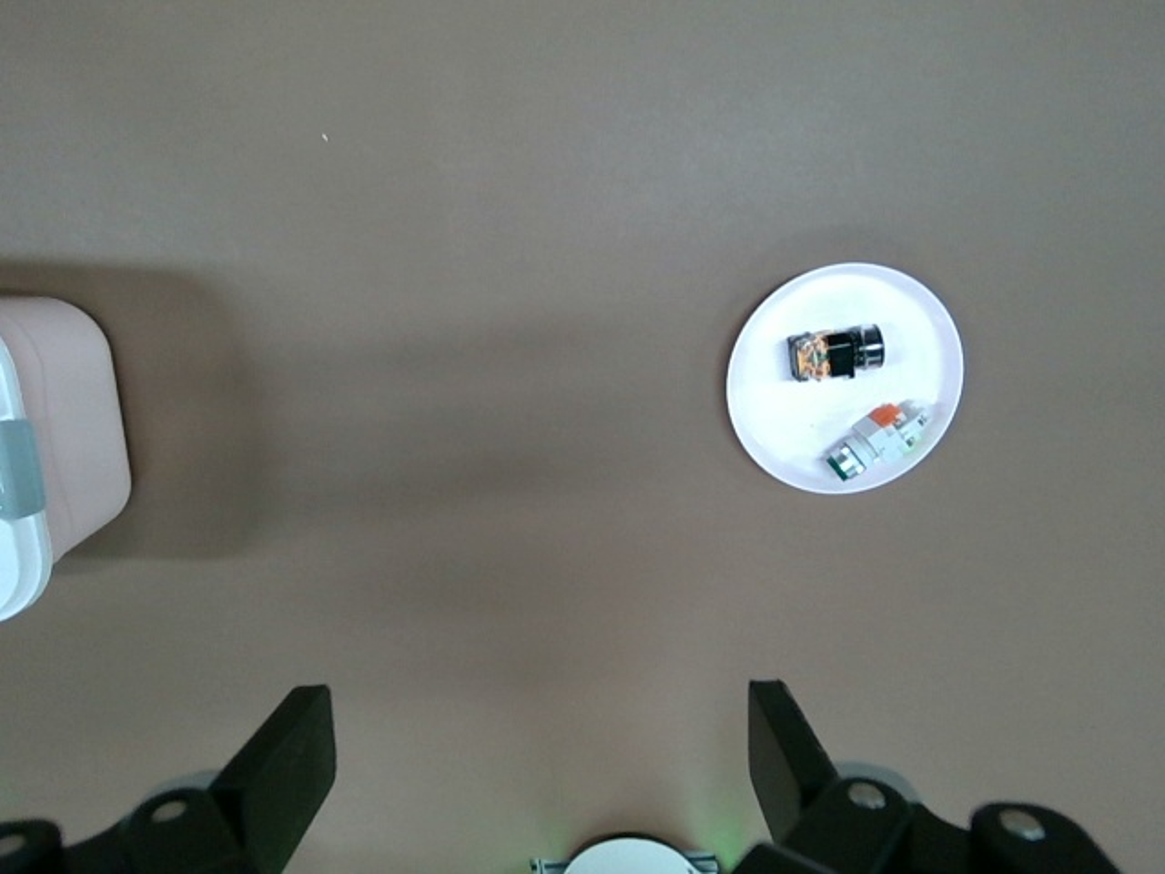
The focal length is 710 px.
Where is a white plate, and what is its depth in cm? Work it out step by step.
Pixel: (787, 419)
Edges: (727, 377), (962, 377)
Size in pixels = 962 - 727 = 235 px
Actual size ≈ 18.5 cm
Distance from the camera = focal length · actual size / size in pixels = 710 · 18.5 / 235 = 55.9 cm
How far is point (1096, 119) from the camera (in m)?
0.51
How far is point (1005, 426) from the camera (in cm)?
57.5
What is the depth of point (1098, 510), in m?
0.59
